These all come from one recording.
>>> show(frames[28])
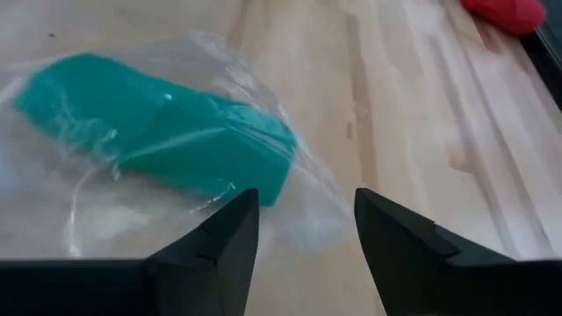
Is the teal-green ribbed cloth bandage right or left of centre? left
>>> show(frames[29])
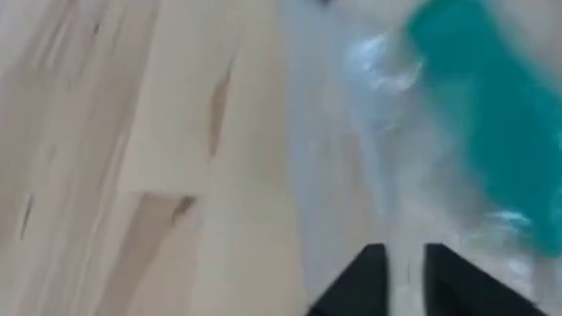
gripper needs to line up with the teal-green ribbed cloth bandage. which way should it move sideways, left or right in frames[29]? right
